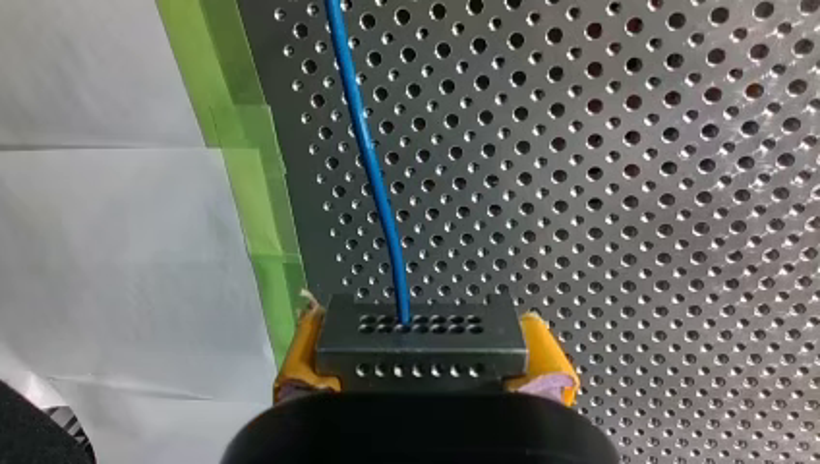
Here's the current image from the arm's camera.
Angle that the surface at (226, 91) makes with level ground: 1°
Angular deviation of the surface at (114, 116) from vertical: 87°
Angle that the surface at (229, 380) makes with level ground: 5°
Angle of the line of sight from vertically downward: 31°
